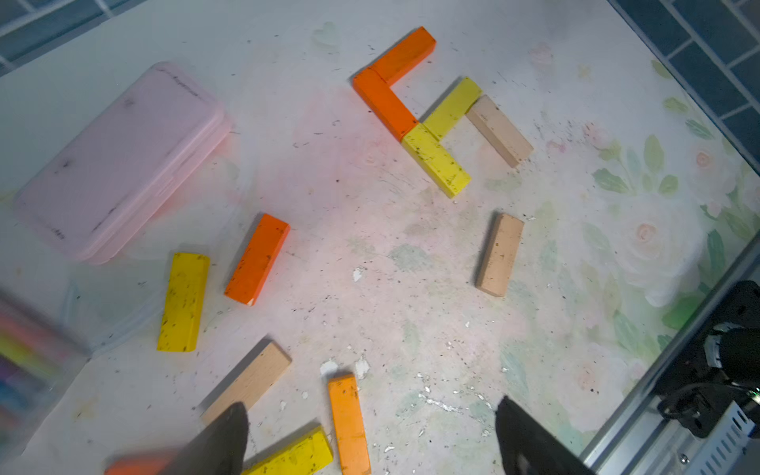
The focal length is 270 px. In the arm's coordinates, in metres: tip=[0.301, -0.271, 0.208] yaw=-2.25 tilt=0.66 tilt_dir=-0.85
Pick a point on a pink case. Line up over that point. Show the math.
Pink case: pixel (119, 160)
Going straight down, the gripper lands at: (348, 339)
Gap right in the image ≈ -0.222 m
Gap up in the image ≈ 0.164 m
Image right, in the arm's axes = (cos(yaw), sin(yaw)) = (cos(-2.25), sin(-2.25)) = (-0.628, -0.778)
Image up, in the arm's axes = (-sin(yaw), cos(yaw)) = (0.778, -0.628)
Move = gap right × image right + gap up × image up = -0.222 × (-0.628, -0.778) + 0.164 × (0.778, -0.628) = (0.267, 0.070) m
Goal = tip + move = (0.301, -0.271) + (0.267, 0.070) = (0.568, -0.201) m
Length of the move = √(0.267² + 0.070²) = 0.276 m
Already lined up (within 0.02 m)? 0.276 ≥ 0.02, so no
